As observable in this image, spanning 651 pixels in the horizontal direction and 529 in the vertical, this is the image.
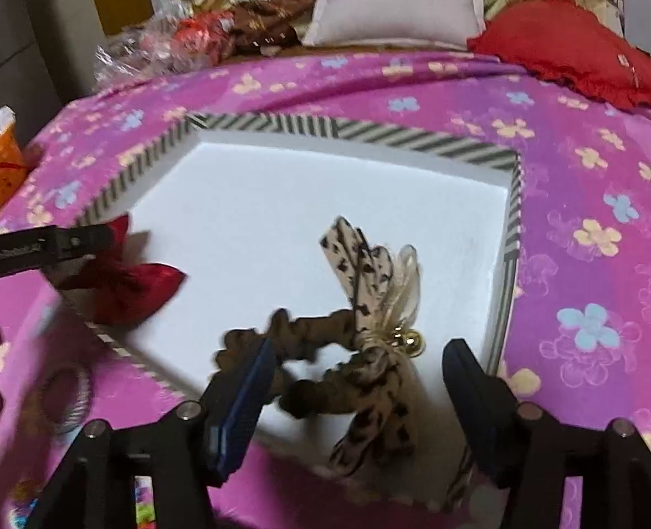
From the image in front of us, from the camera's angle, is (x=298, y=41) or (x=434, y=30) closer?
(x=434, y=30)

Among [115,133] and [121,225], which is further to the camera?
[115,133]

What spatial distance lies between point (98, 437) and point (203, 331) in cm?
13.2

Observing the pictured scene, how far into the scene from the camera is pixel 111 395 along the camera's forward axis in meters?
0.173

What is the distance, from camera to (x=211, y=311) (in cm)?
20.2

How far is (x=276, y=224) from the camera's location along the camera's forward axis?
0.241 metres

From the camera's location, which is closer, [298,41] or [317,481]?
[317,481]

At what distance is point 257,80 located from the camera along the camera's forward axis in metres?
0.452

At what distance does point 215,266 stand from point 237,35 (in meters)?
0.757

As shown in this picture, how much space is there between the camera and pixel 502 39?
441 mm

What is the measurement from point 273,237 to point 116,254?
0.127m

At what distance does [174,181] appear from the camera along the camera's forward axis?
1.002 ft

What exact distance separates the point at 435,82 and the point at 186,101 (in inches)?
14.97

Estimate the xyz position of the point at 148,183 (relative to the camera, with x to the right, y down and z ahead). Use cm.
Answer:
(-18.0, -8.0, 30.3)

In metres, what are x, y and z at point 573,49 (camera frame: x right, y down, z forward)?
(0.377, -0.337, 0.340)

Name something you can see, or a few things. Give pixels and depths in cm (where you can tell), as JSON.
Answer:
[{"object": "red cushion", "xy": [576, 44], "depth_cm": 33.7}, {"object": "grey hair tie", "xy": [69, 393]}, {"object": "gold bead", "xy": [412, 342], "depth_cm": 16.1}]

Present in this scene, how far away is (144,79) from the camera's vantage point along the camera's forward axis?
0.673 metres

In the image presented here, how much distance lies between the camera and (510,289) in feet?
0.465
